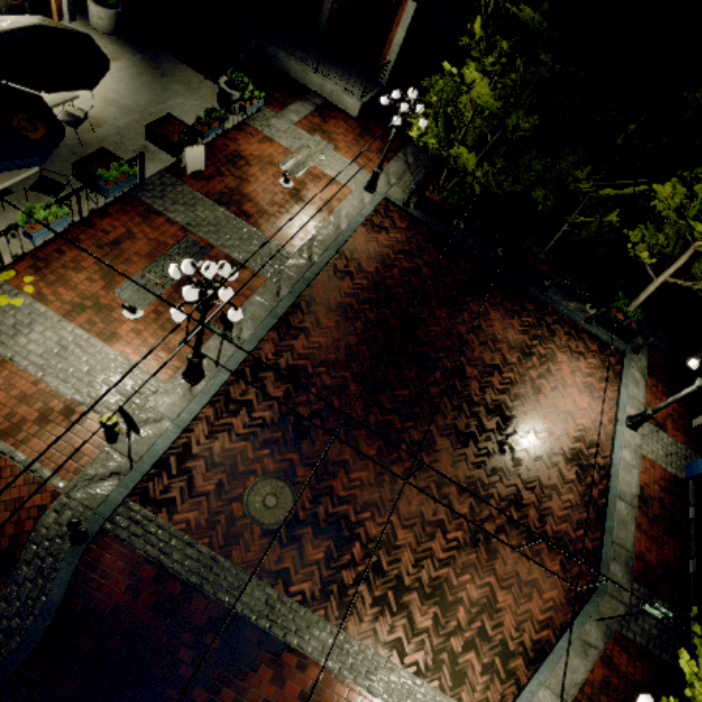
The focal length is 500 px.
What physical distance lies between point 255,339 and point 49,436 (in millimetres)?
4329

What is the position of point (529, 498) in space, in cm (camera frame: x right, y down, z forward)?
(443, 358, 1217)

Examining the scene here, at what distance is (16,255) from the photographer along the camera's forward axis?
11.1 meters

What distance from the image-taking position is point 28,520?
8974 mm

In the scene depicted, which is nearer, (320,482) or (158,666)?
(158,666)

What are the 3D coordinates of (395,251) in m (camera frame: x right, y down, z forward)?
(1.42, -3.13, 15.29)

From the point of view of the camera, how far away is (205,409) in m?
10.9

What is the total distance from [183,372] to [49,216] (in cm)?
423

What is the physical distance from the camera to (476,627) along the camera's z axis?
33.6 ft

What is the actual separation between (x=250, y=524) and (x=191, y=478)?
1.46m

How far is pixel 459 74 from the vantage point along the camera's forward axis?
12.1m

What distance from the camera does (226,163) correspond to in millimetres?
14857

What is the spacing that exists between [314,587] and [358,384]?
4.53m

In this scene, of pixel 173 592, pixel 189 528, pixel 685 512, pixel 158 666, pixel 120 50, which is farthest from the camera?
pixel 120 50

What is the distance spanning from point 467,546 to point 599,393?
275 inches

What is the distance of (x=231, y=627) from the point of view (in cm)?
908

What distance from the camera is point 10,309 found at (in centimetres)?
1067

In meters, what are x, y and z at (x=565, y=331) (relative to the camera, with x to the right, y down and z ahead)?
(7.09, -0.68, 15.83)

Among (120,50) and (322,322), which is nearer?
(322,322)

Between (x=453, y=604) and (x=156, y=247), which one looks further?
(x=156, y=247)

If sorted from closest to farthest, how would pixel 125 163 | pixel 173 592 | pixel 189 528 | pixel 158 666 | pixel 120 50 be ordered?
pixel 158 666 → pixel 173 592 → pixel 189 528 → pixel 125 163 → pixel 120 50

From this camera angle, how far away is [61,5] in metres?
15.5

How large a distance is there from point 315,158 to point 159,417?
920cm
